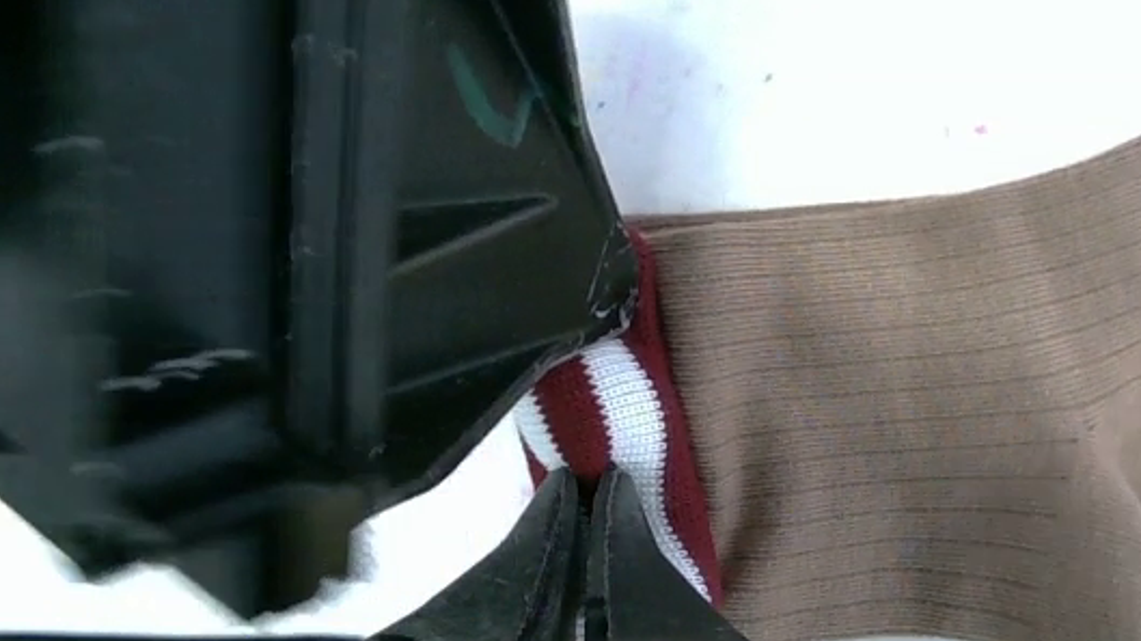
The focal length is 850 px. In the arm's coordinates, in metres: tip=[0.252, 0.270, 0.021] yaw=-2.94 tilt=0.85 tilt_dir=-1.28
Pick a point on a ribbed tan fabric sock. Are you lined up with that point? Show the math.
Ribbed tan fabric sock: pixel (995, 415)
Going straight down, the gripper lands at: (602, 482)
Gap right in the image ~ 0.074 m
Gap up in the image ~ 0.012 m
Image right, in the arm's axes = (cos(yaw), sin(yaw)) = (cos(-2.94), sin(-2.94)) = (-0.980, -0.200)
Image up, in the arm's axes = (-sin(yaw), cos(yaw)) = (0.200, -0.980)
Move = gap right * image right + gap up * image up = 0.074 * (-0.980, -0.200) + 0.012 * (0.200, -0.980) = (-0.070, -0.027) m
Goal = tip + move = (0.252, 0.270) + (-0.070, -0.027) = (0.182, 0.243) m
Length of the move = sqrt((-0.070)**2 + (-0.027)**2) = 0.075 m
Lined up (within 0.02 m)? 0.075 >= 0.02, so no
